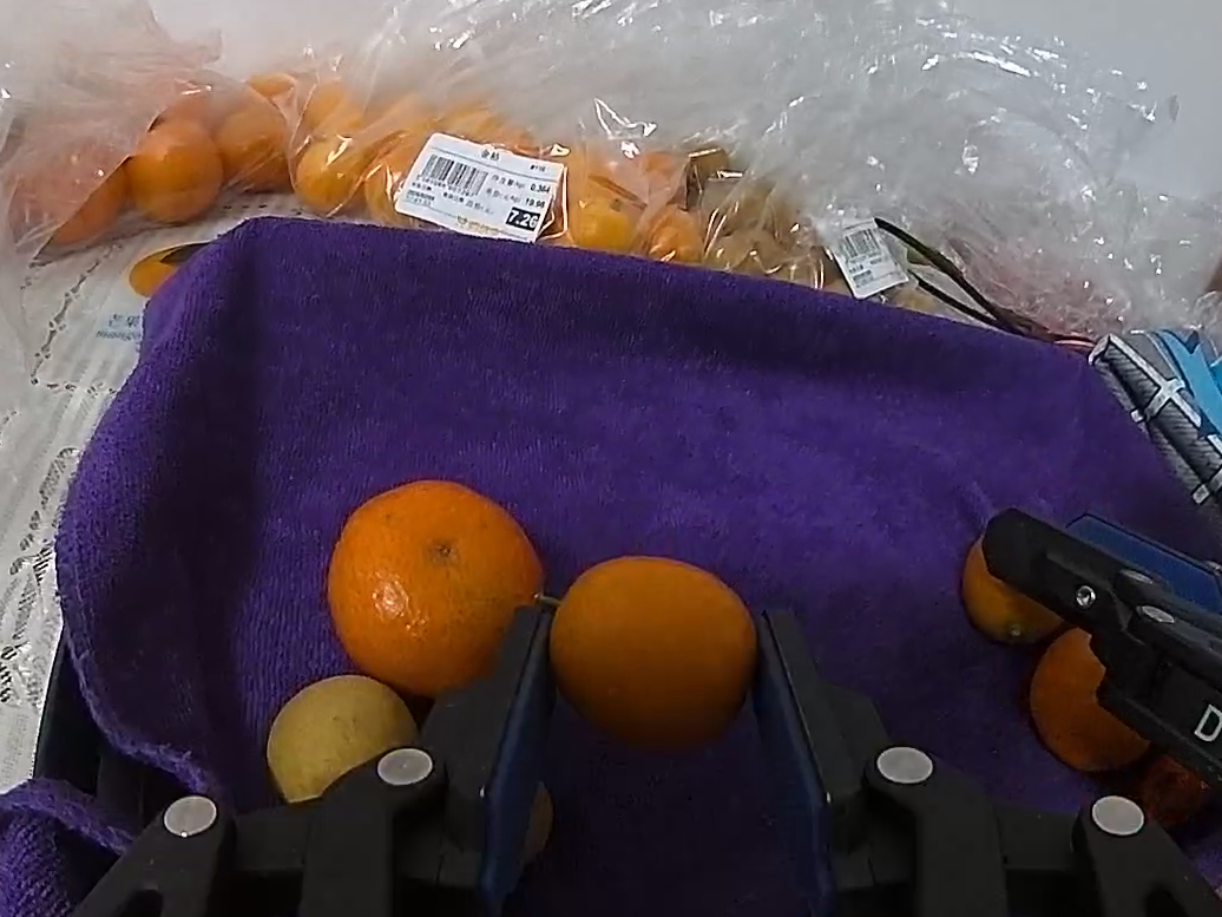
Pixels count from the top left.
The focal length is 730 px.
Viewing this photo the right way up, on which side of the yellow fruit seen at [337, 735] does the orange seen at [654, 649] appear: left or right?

right

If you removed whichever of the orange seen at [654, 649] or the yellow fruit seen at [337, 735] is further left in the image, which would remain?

the orange

